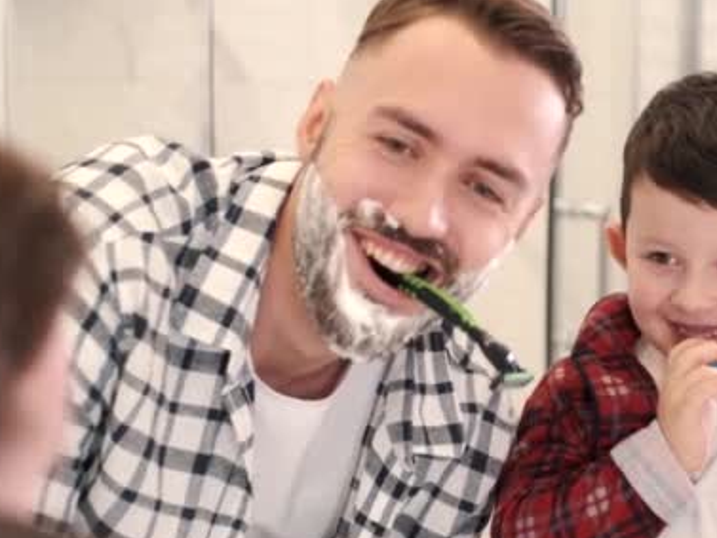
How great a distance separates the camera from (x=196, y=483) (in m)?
1.20

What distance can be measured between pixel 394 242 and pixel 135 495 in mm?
275

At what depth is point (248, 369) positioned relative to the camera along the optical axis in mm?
1206

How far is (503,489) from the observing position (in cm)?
128

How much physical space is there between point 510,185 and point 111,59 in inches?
48.8

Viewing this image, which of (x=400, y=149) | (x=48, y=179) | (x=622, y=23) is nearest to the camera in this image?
(x=48, y=179)

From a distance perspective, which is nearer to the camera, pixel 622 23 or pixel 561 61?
pixel 561 61

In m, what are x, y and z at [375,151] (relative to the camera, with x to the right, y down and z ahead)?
(0.01, -0.09, 1.18)

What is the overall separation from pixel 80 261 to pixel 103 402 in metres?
0.76

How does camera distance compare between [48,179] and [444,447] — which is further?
[444,447]

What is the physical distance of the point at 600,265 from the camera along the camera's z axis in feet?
6.47

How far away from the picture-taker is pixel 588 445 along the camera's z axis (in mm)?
1240

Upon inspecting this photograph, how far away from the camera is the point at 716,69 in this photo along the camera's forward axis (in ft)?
6.18

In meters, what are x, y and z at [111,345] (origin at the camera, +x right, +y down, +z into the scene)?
(-0.18, 0.06, 1.16)

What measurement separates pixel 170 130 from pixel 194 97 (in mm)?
62

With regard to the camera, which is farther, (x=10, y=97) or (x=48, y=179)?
(x=10, y=97)

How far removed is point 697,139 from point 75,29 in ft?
4.25

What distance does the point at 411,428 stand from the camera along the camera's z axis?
4.16 ft

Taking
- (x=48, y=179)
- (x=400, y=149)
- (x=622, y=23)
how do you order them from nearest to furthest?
(x=48, y=179) → (x=400, y=149) → (x=622, y=23)

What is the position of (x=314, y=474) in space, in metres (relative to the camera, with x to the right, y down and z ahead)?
(-0.04, 0.17, 1.28)

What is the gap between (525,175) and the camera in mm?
1179

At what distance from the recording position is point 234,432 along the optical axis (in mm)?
1204

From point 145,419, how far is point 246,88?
1150 millimetres
